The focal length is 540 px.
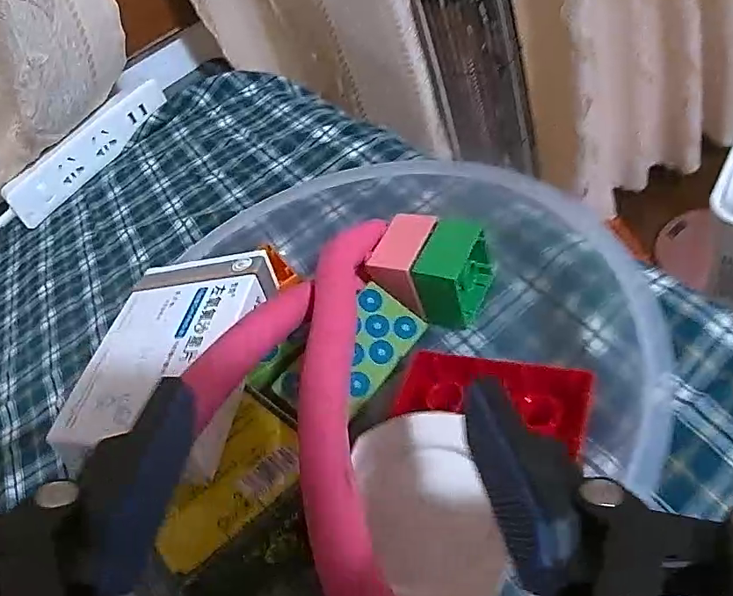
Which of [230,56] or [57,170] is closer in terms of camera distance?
[57,170]

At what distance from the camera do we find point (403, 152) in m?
0.313

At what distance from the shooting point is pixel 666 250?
1053mm

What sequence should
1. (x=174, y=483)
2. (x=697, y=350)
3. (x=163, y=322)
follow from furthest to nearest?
(x=163, y=322) > (x=697, y=350) > (x=174, y=483)

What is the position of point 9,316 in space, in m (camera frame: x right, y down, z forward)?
(-0.265, 0.020, 0.340)

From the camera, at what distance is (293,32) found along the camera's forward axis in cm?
54.1

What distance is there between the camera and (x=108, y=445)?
0.089m

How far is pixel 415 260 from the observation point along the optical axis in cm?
21.0

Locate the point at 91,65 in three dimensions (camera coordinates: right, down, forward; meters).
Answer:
(-0.241, -0.201, 0.399)

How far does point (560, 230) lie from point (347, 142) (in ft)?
0.537

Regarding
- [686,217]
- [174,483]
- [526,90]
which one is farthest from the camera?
[686,217]

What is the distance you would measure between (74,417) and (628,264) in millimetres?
203

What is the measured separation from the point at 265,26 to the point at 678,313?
0.523 metres

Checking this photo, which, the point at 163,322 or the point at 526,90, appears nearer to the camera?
the point at 163,322

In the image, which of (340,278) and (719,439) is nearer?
(719,439)

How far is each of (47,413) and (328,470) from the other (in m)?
0.208

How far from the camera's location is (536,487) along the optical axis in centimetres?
8.3

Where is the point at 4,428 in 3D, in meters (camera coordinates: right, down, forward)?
(-0.209, 0.082, 0.260)

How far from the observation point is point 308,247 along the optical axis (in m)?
0.276

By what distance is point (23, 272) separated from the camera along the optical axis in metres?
0.378

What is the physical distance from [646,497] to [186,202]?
33.1cm

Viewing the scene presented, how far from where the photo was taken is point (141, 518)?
0.082m

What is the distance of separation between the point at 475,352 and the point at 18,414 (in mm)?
255
